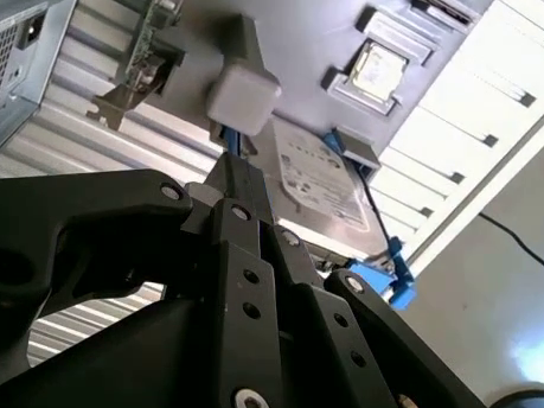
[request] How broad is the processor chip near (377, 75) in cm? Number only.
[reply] 3.5
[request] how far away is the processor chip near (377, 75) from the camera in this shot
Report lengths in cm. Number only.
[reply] 33.8
